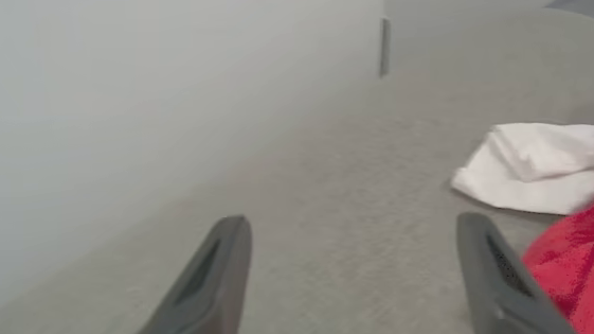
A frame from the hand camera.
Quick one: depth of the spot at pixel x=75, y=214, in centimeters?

I'd estimate 50.8cm.

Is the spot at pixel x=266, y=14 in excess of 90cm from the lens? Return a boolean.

False

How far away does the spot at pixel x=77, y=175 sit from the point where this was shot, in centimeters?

Depth: 49.2cm.

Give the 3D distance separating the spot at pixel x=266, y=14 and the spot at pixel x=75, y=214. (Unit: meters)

Approximately 0.274m.

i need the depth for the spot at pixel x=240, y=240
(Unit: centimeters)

Estimated at 10.2cm.

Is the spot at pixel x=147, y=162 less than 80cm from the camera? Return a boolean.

True

